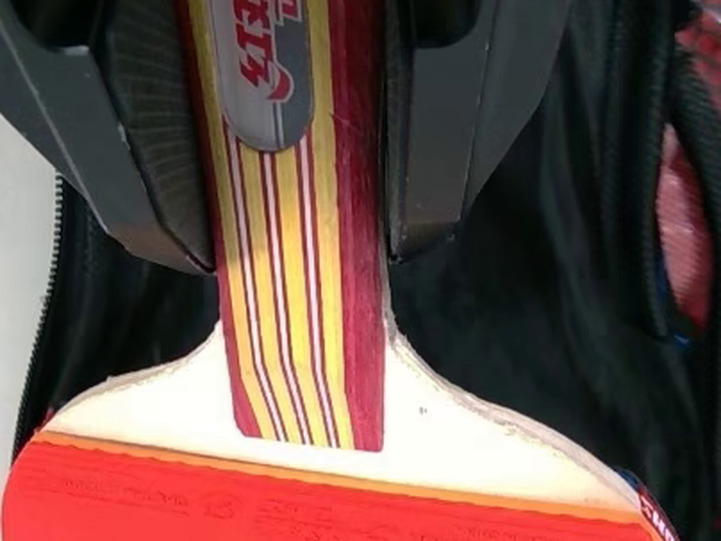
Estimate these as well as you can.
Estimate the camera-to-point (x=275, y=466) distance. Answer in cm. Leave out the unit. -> 11.7
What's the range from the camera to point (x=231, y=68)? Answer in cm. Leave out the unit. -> 8.1
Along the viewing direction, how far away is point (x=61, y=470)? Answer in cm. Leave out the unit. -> 12.9
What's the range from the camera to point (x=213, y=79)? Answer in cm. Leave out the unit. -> 8.2
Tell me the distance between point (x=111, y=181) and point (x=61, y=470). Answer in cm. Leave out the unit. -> 7.9
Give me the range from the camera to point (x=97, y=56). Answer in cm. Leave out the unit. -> 6.2
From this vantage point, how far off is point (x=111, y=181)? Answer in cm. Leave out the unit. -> 7.2
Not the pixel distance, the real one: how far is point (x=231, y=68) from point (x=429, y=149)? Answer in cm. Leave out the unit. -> 2.6
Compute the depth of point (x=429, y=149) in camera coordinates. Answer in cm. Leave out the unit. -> 7.0
